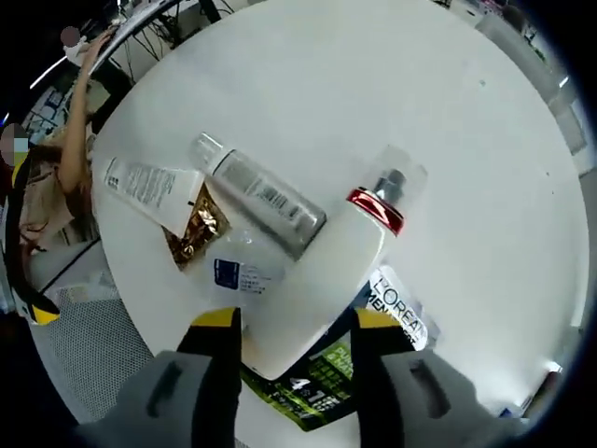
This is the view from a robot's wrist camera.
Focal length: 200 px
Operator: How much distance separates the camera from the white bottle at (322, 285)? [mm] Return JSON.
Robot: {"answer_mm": 97}
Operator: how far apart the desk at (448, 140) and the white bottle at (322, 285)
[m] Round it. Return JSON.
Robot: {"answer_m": 0.17}
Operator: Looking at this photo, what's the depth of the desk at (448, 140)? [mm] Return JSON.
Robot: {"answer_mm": 133}
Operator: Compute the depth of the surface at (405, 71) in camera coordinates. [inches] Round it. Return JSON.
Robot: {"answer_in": 6}
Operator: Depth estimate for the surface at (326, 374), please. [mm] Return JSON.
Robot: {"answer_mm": 118}
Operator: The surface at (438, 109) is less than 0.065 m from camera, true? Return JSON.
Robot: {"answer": false}
